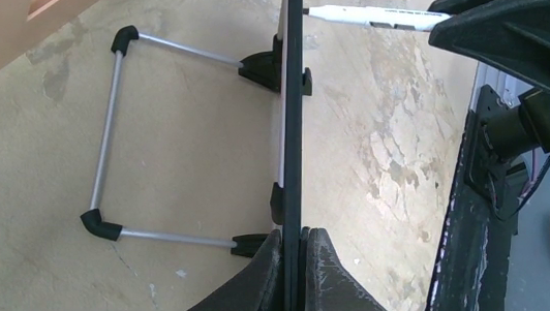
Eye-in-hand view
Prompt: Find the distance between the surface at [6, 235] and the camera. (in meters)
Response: The surface at [6, 235] sits about 0.268m away.

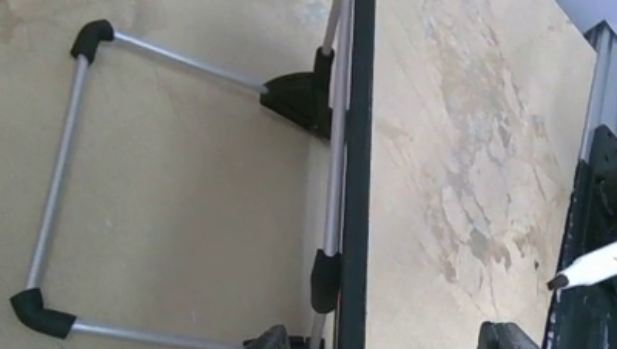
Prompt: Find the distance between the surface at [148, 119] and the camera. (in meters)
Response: The surface at [148, 119] sits about 0.365m away.

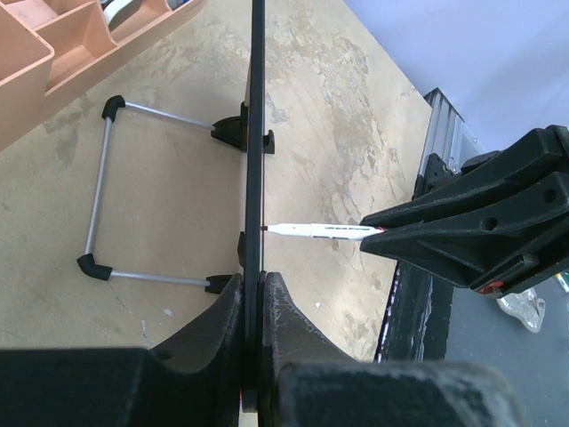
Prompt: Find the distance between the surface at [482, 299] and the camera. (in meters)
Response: The surface at [482, 299] sits about 0.610m away.

